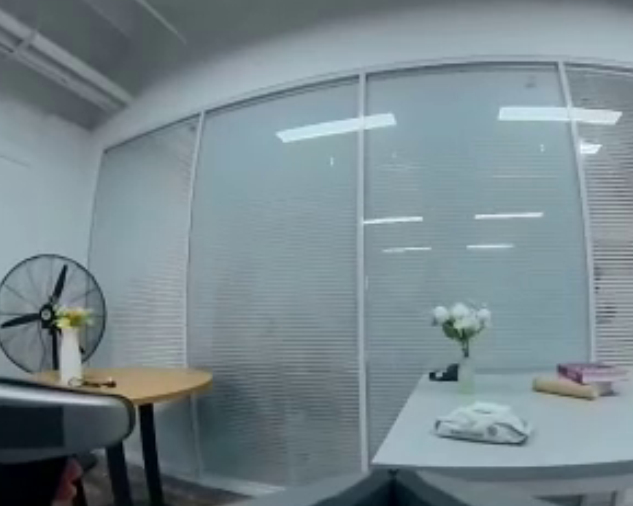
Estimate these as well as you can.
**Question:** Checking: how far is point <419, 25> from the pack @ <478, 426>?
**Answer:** 223.9 cm.

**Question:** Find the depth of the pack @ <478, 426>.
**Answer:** 52.9 cm.

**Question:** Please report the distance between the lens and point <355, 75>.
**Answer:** 191.1 cm.

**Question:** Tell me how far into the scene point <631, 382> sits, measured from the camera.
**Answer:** 79.5 cm.

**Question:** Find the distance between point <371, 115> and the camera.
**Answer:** 182.2 cm.

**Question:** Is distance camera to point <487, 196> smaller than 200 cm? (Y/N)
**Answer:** Y.

